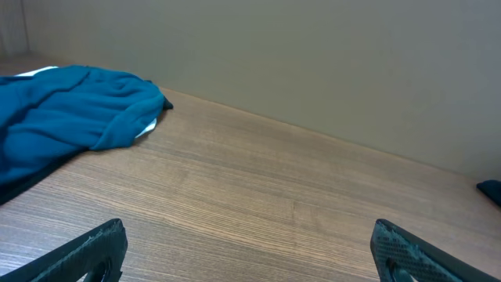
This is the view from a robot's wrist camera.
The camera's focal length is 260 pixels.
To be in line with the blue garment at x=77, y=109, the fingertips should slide 0.254 m left.
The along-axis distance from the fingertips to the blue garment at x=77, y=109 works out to 0.280 m.
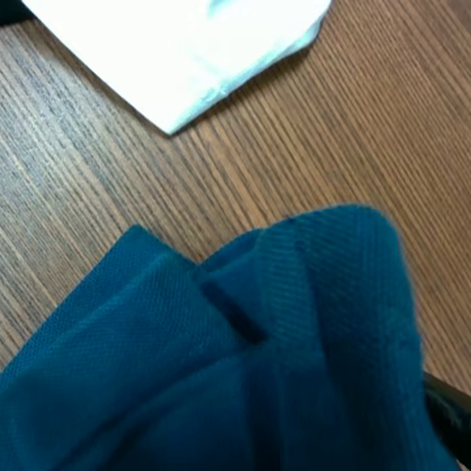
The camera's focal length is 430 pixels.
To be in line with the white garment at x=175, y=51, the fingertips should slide 0.003 m left.
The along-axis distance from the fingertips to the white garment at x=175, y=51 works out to 0.067 m.
